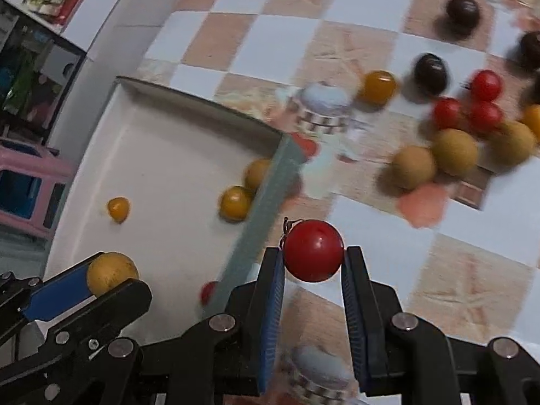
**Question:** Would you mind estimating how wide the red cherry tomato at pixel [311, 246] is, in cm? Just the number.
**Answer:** 2.2

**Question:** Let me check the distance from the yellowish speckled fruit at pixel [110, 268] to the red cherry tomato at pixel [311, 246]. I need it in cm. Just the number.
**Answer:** 9.5

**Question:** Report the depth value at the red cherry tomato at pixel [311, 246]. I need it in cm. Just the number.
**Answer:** 11.6

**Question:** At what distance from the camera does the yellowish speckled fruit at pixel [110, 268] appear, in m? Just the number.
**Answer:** 0.131

